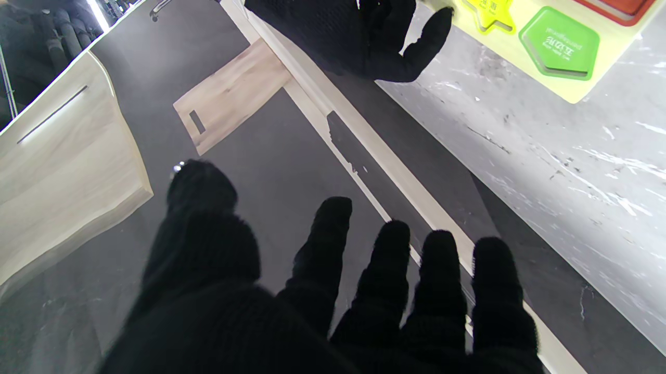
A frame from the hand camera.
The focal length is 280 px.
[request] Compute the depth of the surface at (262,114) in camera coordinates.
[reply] Around 66 centimetres.
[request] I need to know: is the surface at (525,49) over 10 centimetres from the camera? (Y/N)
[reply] Y.
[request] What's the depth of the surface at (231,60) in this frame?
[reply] Around 72 centimetres.
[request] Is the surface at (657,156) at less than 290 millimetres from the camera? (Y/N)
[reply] Y.
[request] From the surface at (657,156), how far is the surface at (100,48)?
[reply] Around 116 centimetres.
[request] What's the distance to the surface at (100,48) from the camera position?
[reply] Around 82 centimetres.
